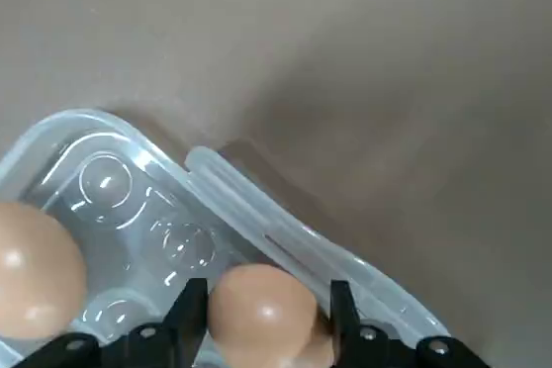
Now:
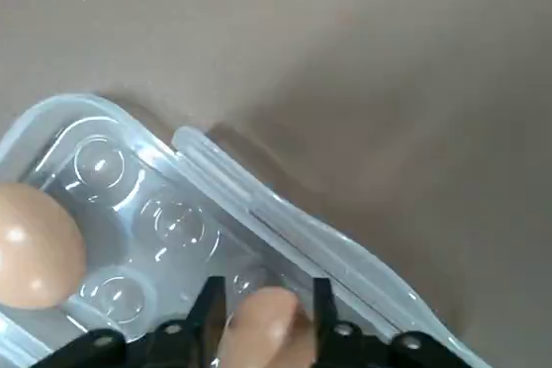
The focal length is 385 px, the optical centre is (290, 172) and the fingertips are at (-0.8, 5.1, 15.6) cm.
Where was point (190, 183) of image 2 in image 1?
[201, 203]
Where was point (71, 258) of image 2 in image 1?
[71, 281]
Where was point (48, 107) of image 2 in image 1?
[52, 123]
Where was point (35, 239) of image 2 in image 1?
[32, 262]
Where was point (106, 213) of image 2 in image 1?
[111, 233]
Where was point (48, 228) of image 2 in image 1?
[47, 249]
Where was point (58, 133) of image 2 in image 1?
[62, 150]
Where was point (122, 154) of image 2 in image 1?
[129, 171]
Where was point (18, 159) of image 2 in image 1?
[19, 178]
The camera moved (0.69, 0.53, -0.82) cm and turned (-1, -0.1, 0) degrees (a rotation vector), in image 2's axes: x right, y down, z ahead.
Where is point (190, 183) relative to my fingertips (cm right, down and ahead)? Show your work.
Same point in image 1: (201, 203)
Lens distortion: small
With the camera's turn undone = (201, 203) rotated by (1, 0.1, 0) degrees = (202, 196)
Disparity in y = 196 - 183 = 13 px
Pixels from centre = 196 - 172 = 24 px
Depth = (focal length * move down - pixels from centre * move ahead) / disparity = (385 * 0.53 - 24 * (-0.82)) / 13 = (204.05 - (-19.68)) / 13 = 223.73 / 13 = 17.2 cm
Right of the camera = (x - centre x) * depth / focal length = (190 - 290) * 17.2 / 385 = -4.5 cm
Down from the camera = (y - centre y) * depth / focal length = (183 - 172) * 17.2 / 385 = 0.5 cm
Offset = (right, down, depth) - fingertips = (-4.5, 0.5, 17.2) - (-0.8, 5.1, 15.6) = (-3.7, -4.6, 1.6) cm
Between the fingers? no
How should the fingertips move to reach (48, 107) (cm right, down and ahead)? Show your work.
Same point in image 1: (52, 123)
Lens distortion: small
With the camera's turn undone = (52, 123) rotated by (1, 0.1, 0) degrees = (52, 116)
Disparity in y = 116 - 107 = 9 px, too small to triangulate
Estimated depth ≈ 16.6 cm
Right of the camera = (x - centre x) * depth / focal length = (48 - 290) * 16.6 / 385 = -10.4 cm
Down from the camera = (y - centre y) * depth / focal length = (107 - 172) * 16.6 / 385 = -2.8 cm
Offset = (right, down, depth) - fingertips = (-10.4, -2.8, 16.6) - (-0.8, 5.1, 15.6) = (-9.6, -7.9, 1.0) cm
Between the fingers? no
